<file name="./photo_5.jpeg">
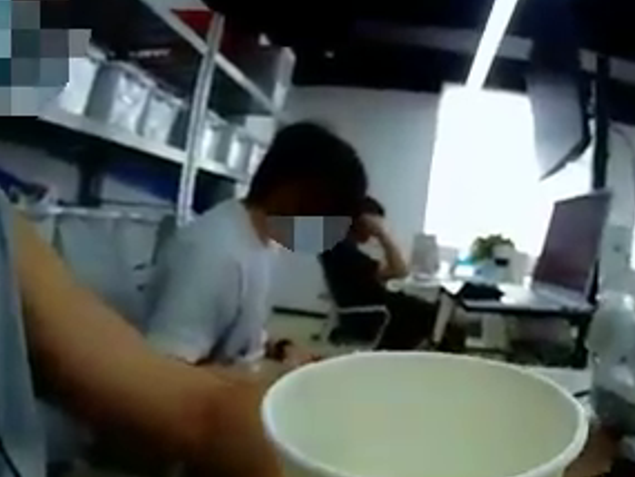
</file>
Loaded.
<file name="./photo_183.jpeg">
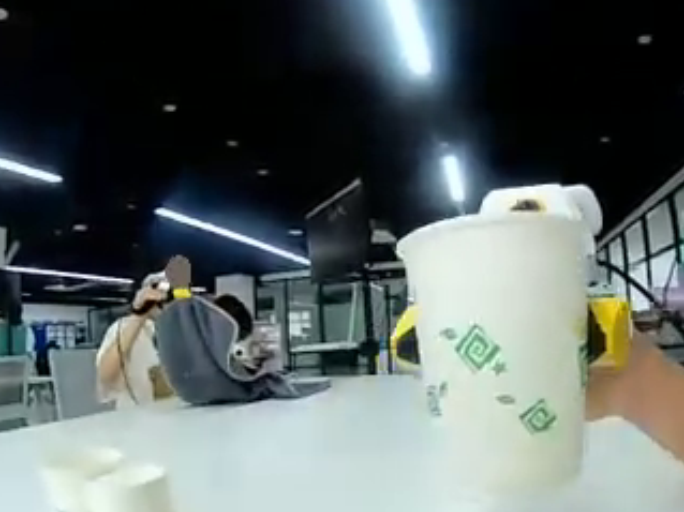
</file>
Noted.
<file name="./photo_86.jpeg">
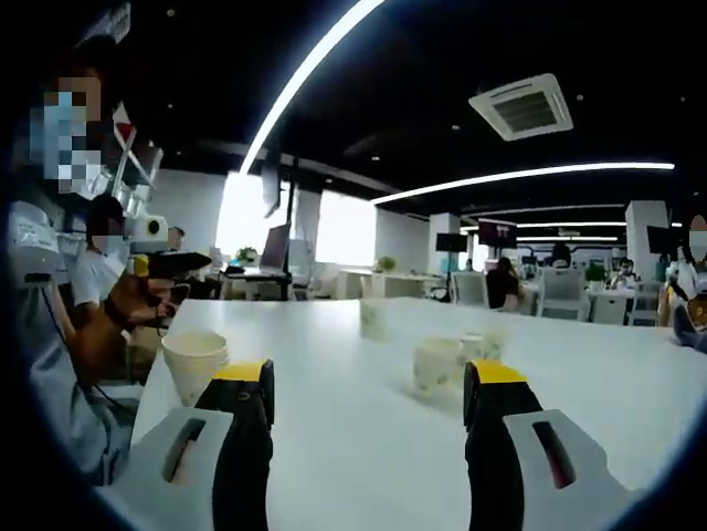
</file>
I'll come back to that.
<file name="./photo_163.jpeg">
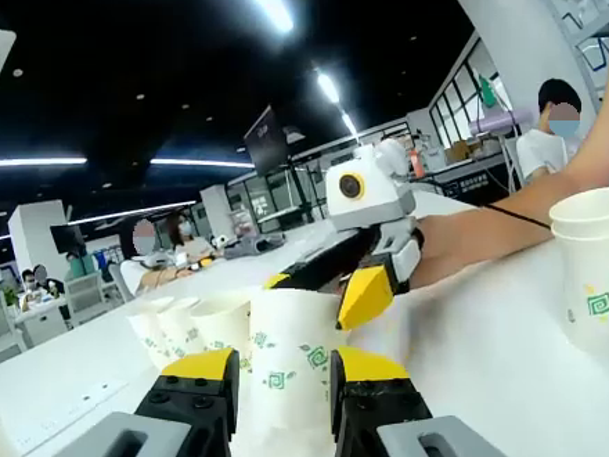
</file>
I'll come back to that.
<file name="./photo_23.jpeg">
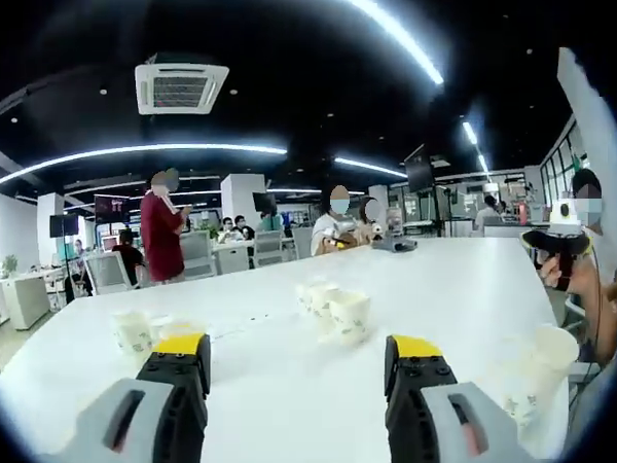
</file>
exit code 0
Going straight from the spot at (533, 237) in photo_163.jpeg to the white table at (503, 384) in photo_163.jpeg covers 0.2 m.
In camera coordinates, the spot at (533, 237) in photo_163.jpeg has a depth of 0.3 m.
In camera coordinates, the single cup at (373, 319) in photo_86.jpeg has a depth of 0.6 m.
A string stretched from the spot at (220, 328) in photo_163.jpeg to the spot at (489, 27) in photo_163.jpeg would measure 3.3 m.
